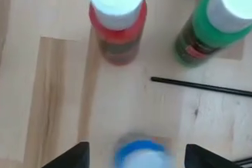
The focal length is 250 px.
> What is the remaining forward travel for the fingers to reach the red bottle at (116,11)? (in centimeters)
Estimated 3.5 centimeters.
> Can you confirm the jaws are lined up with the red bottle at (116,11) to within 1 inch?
no
